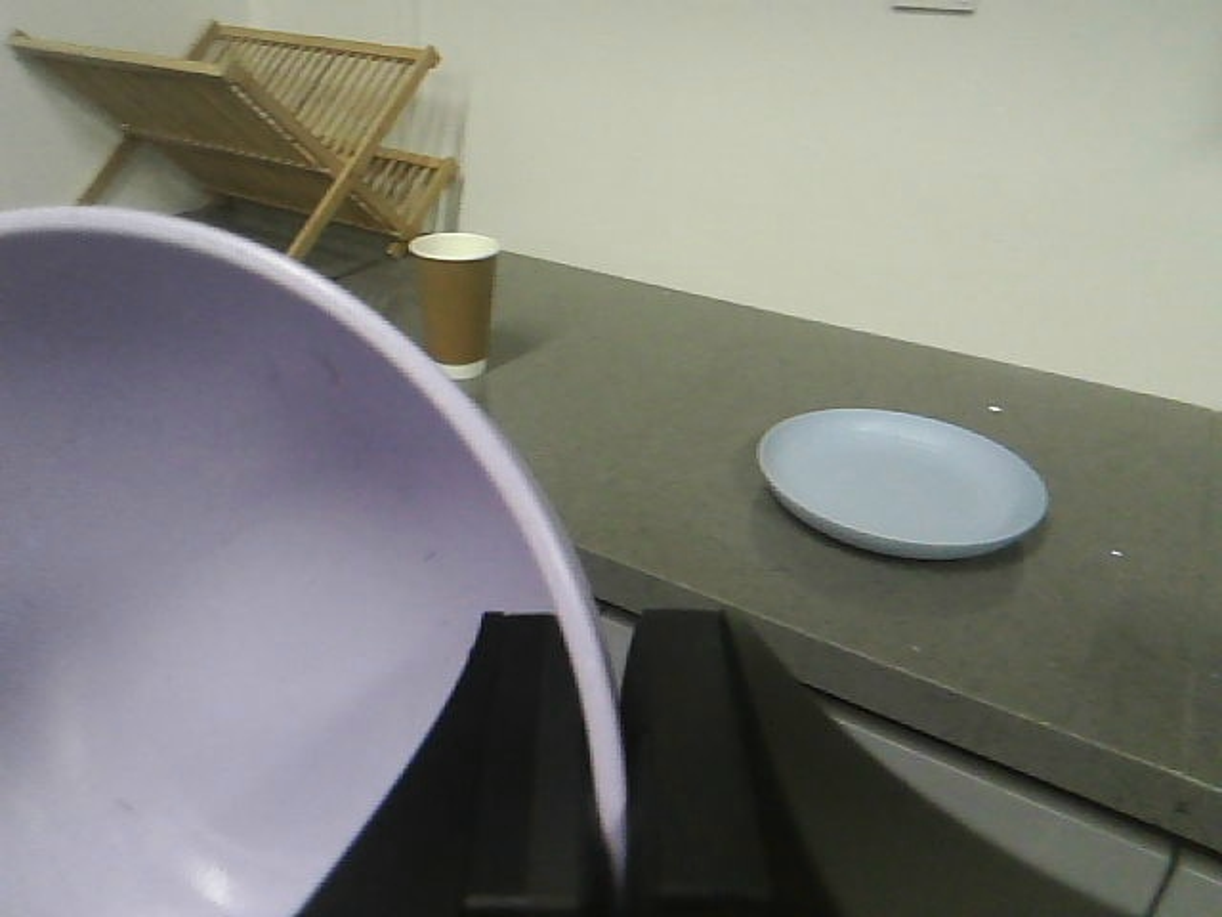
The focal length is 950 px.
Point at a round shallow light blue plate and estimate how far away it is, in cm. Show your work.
Pixel: (902, 486)
Edge pixels: (758, 460), (1044, 508)
Size in the image = sqrt((1044 - 758)^2 + (508 - 460)^2) = 290 px
True size: about 22.0 cm
Distance from the camera = focal length * true size / size in the image = 950 * 22.0 / 290 = 72.1 cm
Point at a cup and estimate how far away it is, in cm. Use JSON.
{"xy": [455, 262], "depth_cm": 88.9}
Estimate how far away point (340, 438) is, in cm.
14.5
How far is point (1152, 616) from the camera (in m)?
0.661
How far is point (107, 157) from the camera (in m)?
1.380
